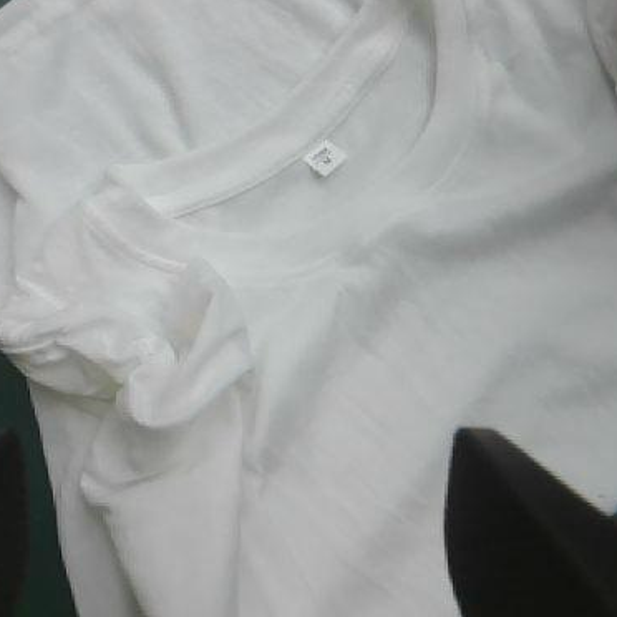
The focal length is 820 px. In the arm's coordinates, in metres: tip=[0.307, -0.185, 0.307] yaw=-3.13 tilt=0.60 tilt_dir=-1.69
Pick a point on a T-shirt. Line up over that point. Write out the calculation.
T-shirt: pixel (510, 277)
Spot straight below the gripper: (196, 471)
Offset right in the image ≈ 0.141 m
Offset up in the image ≈ 0.079 m
Image right, in the arm's axes = (cos(yaw), sin(yaw)) = (cos(-3.13), sin(-3.13)) = (-1.000, -0.012)
Image up, in the arm's axes = (-sin(yaw), cos(yaw)) = (0.012, -1.000)
Move = offset right * image right + offset up * image up = 0.141 * (-1.000, -0.012) + 0.079 * (0.012, -1.000) = (-0.140, -0.081) m
Target = tip + move = (0.307, -0.185) + (-0.140, -0.081) = (0.167, -0.266) m
Distance to move = sqrt((-0.140)^2 + (-0.081)^2) = 0.162 m
Lined up already (within 0.02 m)? 0.162 >= 0.02, so no
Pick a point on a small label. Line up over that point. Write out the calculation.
Small label: pixel (325, 158)
Spot straight below the gripper: (196, 471)
Offset right in the image ≈ 0.061 m
Offset up in the image ≈ 0.134 m
Image right, in the arm's axes = (cos(yaw), sin(yaw)) = (cos(-3.13), sin(-3.13)) = (-1.000, -0.012)
Image up, in the arm's axes = (-sin(yaw), cos(yaw)) = (0.012, -1.000)
Move = offset right * image right + offset up * image up = 0.061 * (-1.000, -0.012) + 0.134 * (0.012, -1.000) = (-0.059, -0.135) m
Target = tip + move = (0.307, -0.185) + (-0.059, -0.135) = (0.248, -0.320) m
Distance to move = sqrt((-0.059)^2 + (-0.135)^2) = 0.147 m
Lined up already (within 0.02 m)? 0.147 >= 0.02, so no
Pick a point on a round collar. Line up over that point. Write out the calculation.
Round collar: pixel (407, 32)
Spot straight below the gripper: (196, 471)
Offset right in the image ≈ 0.101 m
Offset up in the image ≈ 0.196 m
Image right, in the arm's axes = (cos(yaw), sin(yaw)) = (cos(-3.13), sin(-3.13)) = (-1.000, -0.012)
Image up, in the arm's axes = (-sin(yaw), cos(yaw)) = (0.012, -1.000)
Move = offset right * image right + offset up * image up = 0.101 * (-1.000, -0.012) + 0.196 * (0.012, -1.000) = (-0.099, -0.197) m
Target = tip + move = (0.307, -0.185) + (-0.099, -0.197) = (0.208, -0.382) m
Distance to move = sqrt((-0.099)^2 + (-0.197)^2) = 0.220 m
Lined up already (within 0.02 m)? 0.220 >= 0.02, so no
